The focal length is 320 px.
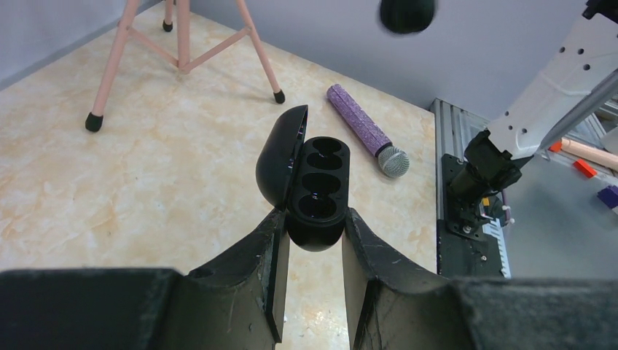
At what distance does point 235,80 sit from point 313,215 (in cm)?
57.0

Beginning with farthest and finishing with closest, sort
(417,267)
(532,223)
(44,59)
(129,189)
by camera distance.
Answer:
1. (532,223)
2. (44,59)
3. (129,189)
4. (417,267)

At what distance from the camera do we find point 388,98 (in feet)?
2.469

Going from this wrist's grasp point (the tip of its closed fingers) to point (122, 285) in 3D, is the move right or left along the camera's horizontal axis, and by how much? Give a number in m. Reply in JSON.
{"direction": "left", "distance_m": 0.020}

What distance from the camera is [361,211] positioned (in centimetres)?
51.4

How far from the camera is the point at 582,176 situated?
2.559ft

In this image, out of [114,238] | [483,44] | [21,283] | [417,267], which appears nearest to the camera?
[21,283]

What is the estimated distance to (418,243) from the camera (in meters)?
0.505

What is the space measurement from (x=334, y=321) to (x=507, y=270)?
0.319 metres

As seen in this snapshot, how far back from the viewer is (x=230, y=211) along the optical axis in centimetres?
44.5

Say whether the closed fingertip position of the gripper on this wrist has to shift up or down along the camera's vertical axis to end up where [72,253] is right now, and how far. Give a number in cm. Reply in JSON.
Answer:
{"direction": "down", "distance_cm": 7.0}

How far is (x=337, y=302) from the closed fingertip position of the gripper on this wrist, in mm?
298

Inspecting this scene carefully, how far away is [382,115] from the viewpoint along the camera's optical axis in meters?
0.701

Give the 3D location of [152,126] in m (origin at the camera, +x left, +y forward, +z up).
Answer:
(0.257, 0.498, 0.077)

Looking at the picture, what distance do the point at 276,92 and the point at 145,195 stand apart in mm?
304

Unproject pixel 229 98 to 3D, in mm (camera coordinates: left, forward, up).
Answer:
(158, 591, 145)

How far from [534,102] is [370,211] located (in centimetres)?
27.6

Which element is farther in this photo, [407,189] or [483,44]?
[483,44]

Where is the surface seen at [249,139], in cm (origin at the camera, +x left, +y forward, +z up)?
(11.1, 54.1, 6.1)

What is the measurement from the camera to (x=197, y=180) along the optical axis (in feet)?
1.510

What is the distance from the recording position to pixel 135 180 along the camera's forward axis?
43.2 centimetres

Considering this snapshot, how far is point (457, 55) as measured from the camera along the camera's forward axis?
72.4cm

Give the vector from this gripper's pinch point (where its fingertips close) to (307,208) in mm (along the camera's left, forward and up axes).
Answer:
(2, -27, 6)

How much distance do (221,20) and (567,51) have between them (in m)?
0.712

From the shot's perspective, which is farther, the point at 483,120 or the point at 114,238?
the point at 483,120

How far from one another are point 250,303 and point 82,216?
421 mm

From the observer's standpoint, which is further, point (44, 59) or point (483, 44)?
point (483, 44)
